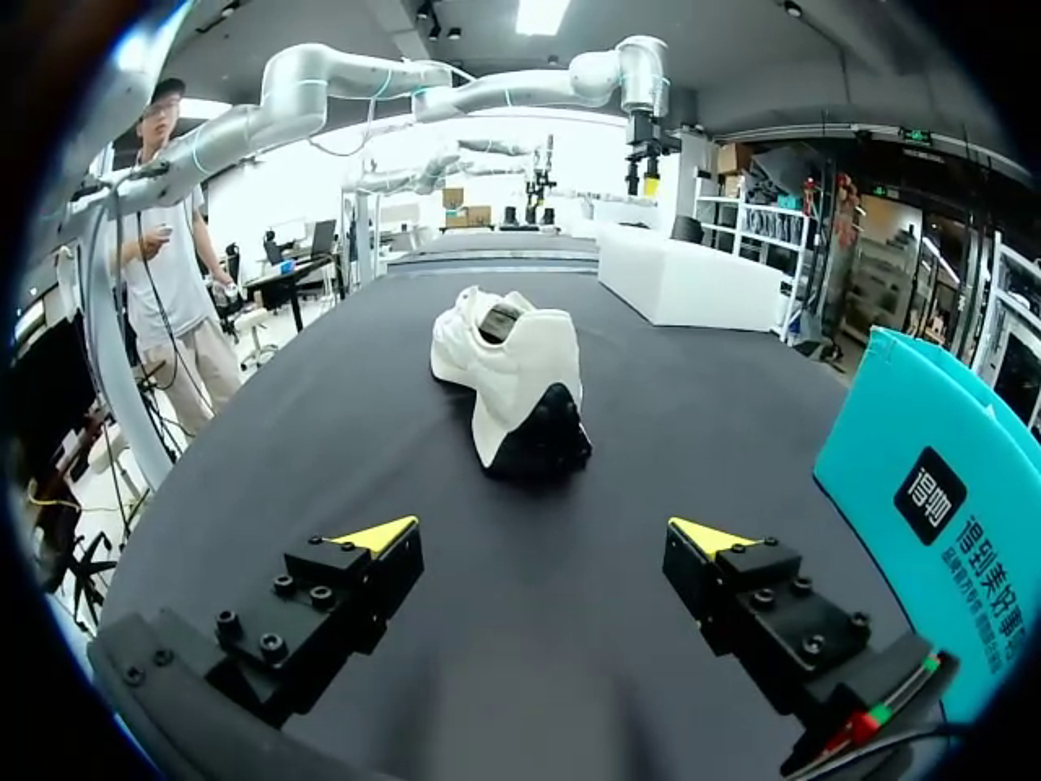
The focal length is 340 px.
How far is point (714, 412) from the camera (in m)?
0.345
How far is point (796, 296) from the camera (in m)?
2.591
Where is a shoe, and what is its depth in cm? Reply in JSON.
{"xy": [506, 379], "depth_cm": 23.4}
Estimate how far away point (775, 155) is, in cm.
215.5
